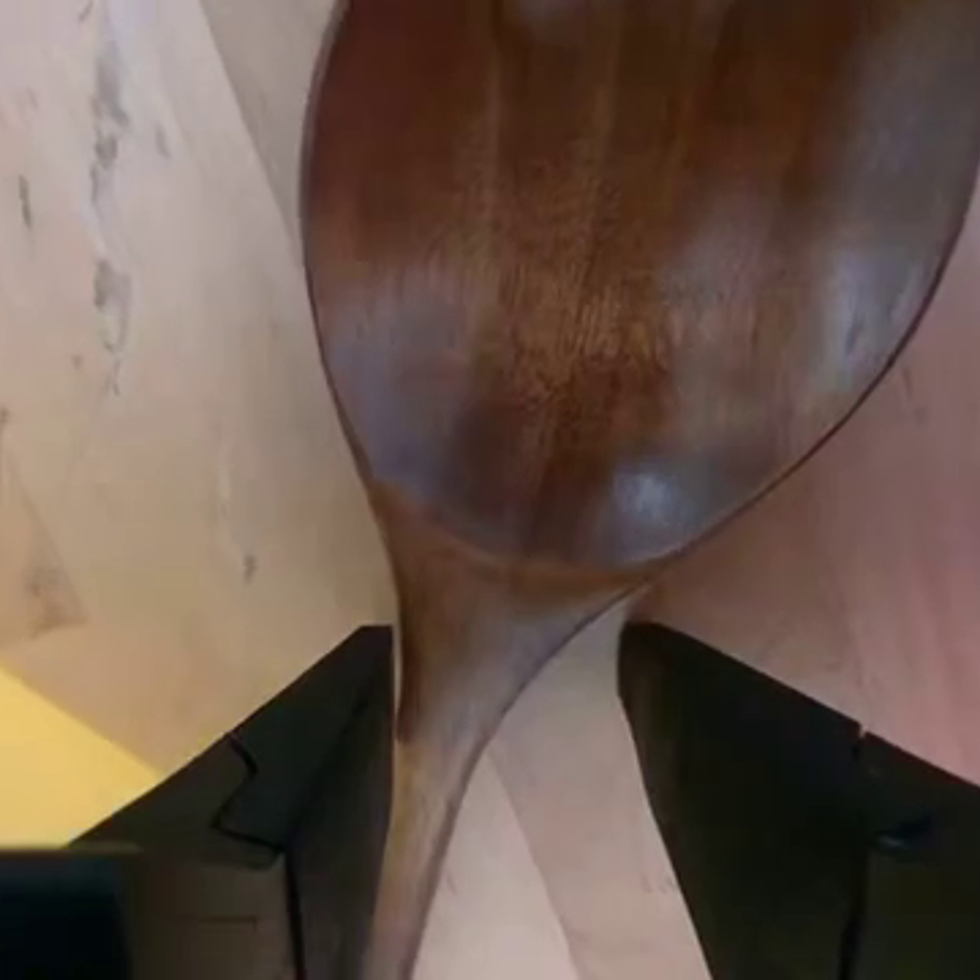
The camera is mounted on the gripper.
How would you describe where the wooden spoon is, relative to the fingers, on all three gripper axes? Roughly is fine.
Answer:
I'd say 0 in to the right, 2 in up and 1 in back.
